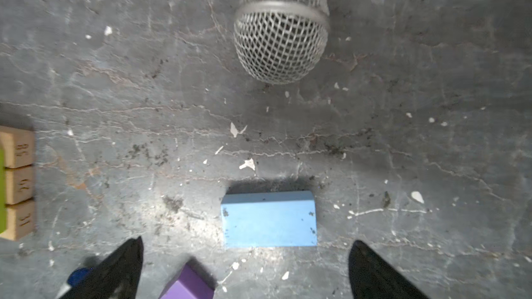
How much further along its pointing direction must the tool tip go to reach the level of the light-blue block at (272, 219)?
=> 3 cm
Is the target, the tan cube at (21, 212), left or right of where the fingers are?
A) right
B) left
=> B)
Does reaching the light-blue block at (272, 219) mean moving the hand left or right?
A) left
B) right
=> B)
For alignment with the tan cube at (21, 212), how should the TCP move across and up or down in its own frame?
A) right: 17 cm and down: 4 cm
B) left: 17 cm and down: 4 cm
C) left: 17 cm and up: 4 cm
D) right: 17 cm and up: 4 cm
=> B)
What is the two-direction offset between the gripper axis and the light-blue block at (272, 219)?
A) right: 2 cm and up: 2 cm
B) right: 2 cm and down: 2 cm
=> B)
